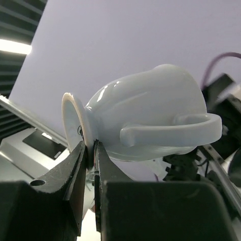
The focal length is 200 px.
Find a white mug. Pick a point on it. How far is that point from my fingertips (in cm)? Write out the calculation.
Where the fingertips would meet: at (90, 145), depth ≈ 14.9 cm
White mug: at (149, 116), depth ≈ 15.4 cm
Ahead = object depth − fingertip depth = 15.4 − 14.9 = 0.5 cm
Right of the fingertips ≈ 4.5 cm
Down from the fingertips ≈ -2.1 cm
Total distance = √(ahead² + right² + down²) = √(0.5² + 4.5² + (-2.1)²) = 5.0 cm
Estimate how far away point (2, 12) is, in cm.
228.7
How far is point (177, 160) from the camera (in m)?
0.47
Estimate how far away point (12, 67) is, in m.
3.00
